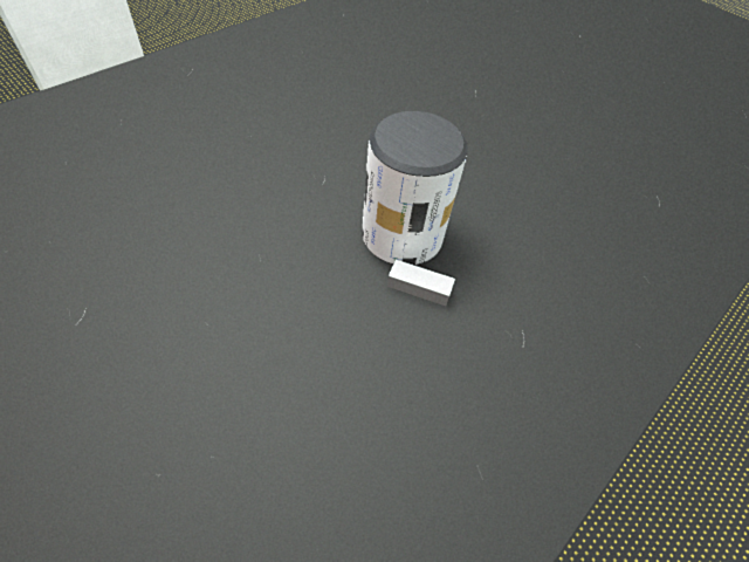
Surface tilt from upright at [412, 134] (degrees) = 90
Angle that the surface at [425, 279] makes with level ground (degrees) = 1
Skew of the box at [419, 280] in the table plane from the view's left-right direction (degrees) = 20
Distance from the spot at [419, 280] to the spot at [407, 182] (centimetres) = 8.8
